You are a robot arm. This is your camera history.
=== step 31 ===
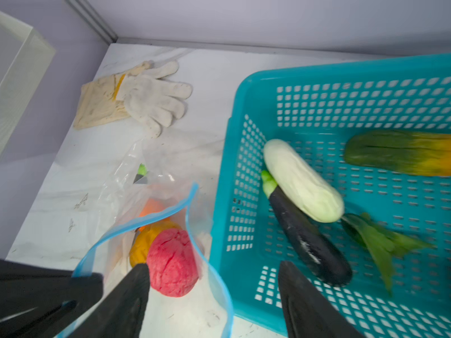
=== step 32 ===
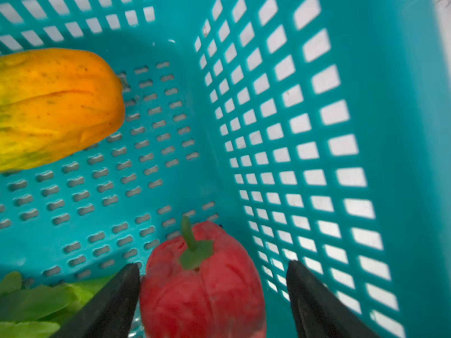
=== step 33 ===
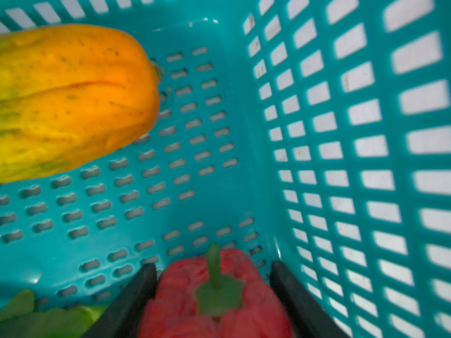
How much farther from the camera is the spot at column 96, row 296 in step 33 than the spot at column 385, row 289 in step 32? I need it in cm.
3.2 cm
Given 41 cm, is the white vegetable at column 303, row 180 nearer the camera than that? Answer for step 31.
yes
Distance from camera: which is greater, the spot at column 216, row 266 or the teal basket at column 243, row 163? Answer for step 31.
the teal basket at column 243, row 163
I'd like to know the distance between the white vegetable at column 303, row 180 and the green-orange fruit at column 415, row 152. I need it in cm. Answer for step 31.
12.3 cm
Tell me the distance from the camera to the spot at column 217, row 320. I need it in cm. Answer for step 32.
8.0 cm
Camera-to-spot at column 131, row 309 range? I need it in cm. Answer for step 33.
6.7 cm
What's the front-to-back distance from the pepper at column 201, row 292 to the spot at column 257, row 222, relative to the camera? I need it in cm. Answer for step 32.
4.4 cm
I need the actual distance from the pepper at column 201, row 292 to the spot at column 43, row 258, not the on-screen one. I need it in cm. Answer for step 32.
10.7 cm
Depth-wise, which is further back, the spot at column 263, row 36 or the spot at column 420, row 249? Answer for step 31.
the spot at column 263, row 36
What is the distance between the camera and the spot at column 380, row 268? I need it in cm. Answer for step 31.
23.1 cm
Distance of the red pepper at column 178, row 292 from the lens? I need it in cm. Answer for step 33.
7.6 cm
